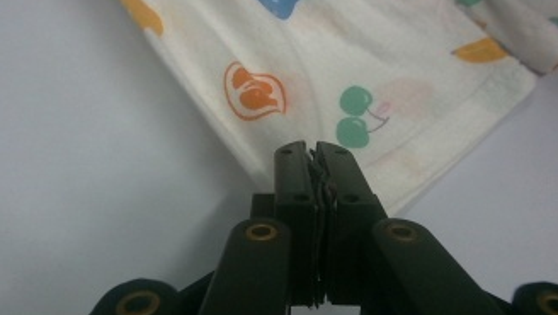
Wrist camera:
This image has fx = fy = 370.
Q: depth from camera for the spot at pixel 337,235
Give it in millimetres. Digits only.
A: 79
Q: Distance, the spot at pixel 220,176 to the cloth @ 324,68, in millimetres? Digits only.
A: 66
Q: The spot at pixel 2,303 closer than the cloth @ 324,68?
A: Yep
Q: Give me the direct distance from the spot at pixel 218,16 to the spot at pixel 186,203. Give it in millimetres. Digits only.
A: 76
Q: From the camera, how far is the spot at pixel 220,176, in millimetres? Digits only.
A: 126
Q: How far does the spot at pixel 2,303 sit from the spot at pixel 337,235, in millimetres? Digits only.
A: 96
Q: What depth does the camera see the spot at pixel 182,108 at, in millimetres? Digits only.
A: 136
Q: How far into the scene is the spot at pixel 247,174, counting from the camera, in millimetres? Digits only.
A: 119
